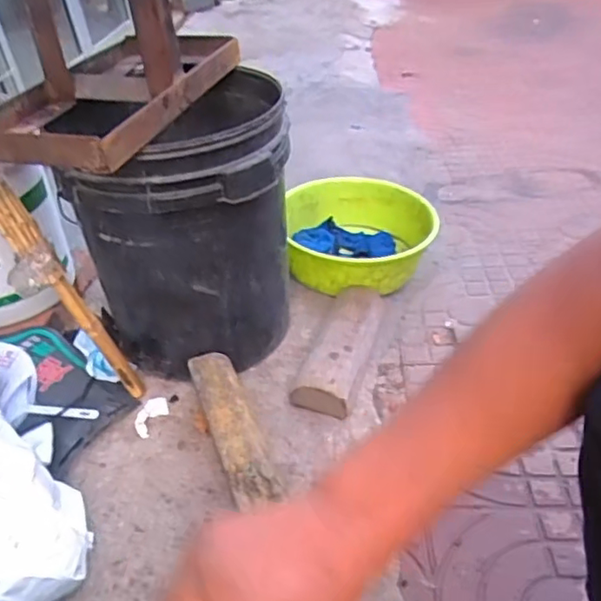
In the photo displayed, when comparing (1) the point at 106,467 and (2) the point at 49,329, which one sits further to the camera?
(2) the point at 49,329

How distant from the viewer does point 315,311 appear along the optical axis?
46.31 inches

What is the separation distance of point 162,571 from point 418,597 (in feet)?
1.03

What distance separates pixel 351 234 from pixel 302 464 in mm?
626

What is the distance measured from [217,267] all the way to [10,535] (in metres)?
0.42

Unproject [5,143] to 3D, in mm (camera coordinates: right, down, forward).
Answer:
(-338, -180, 692)

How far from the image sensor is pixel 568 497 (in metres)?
0.83

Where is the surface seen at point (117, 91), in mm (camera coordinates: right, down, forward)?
(-260, -297, 858)

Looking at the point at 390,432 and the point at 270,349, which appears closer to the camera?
the point at 390,432

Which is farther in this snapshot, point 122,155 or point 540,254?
point 540,254

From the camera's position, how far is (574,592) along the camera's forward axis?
72.8cm

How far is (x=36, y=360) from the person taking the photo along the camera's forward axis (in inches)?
39.33

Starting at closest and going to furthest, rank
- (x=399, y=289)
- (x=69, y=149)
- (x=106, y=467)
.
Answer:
(x=69, y=149), (x=106, y=467), (x=399, y=289)

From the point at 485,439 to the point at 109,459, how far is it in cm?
67.5

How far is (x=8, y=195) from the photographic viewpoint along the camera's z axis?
0.82m

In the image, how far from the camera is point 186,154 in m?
0.75

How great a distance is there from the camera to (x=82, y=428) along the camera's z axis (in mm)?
883

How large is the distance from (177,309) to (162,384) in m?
0.17

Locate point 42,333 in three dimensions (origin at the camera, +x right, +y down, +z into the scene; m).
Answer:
(-0.455, 0.058, 1.067)

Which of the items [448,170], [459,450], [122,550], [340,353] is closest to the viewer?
[459,450]

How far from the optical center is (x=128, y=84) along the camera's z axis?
0.86 m

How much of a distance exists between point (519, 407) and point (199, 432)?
2.138ft

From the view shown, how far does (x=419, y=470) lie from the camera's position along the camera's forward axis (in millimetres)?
360
